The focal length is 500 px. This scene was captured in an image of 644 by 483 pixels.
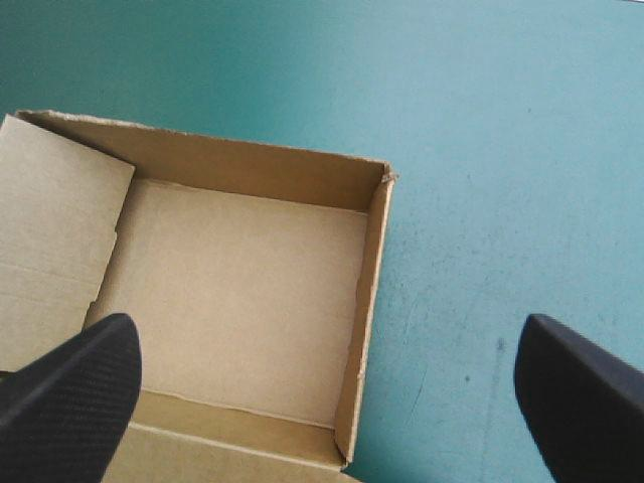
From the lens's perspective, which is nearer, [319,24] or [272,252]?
[272,252]

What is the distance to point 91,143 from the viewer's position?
37.9 centimetres

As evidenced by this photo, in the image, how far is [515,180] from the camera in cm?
43.3

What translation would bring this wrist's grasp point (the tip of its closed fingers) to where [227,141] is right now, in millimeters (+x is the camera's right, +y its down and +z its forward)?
(-62, -82, 201)

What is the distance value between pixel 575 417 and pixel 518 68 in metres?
0.435

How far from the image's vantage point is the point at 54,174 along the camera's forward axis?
0.354 metres

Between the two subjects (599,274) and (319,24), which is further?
(319,24)

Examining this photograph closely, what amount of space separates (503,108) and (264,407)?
1.088 ft

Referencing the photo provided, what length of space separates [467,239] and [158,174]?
0.270 metres

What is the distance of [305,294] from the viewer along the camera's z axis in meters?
0.412

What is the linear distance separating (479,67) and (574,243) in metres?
0.183

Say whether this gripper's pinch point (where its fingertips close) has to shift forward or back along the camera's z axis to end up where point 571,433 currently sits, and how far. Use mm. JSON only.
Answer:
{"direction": "back", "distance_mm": 24}

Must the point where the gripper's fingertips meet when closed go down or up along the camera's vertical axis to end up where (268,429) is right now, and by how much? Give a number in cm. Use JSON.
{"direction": "down", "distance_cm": 11.1}

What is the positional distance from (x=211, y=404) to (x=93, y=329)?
307mm

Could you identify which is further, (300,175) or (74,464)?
(300,175)

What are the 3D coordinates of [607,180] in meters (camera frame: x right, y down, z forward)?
(0.246, -0.032, 0.431)

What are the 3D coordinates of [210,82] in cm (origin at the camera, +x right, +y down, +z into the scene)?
(-10.8, -13.4, 48.9)

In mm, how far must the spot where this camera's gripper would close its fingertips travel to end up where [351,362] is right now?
247

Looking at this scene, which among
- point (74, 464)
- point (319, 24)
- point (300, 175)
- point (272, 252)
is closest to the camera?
point (74, 464)

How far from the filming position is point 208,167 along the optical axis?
38.6 centimetres

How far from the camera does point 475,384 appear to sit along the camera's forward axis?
38.2 cm

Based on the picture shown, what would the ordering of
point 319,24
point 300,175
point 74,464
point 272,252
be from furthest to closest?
point 319,24, point 272,252, point 300,175, point 74,464

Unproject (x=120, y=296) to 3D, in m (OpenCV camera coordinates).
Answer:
(-0.169, 0.066, 0.420)

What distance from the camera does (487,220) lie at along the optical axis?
423mm

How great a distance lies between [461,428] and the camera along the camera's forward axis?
37.4 cm

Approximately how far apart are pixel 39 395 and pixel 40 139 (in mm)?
309

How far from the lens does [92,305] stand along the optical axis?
0.421 m
